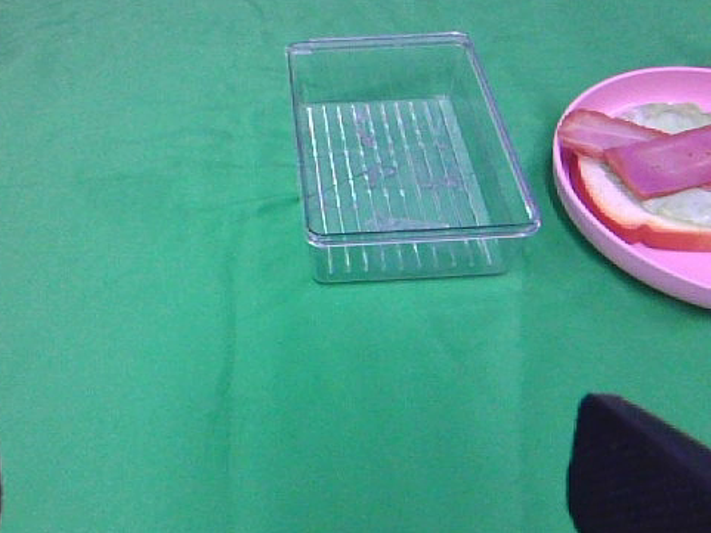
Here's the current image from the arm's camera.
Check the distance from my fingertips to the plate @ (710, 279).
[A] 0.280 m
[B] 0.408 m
B
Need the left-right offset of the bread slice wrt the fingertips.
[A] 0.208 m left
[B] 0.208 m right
B
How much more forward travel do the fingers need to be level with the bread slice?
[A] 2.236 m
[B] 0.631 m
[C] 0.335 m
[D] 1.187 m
C
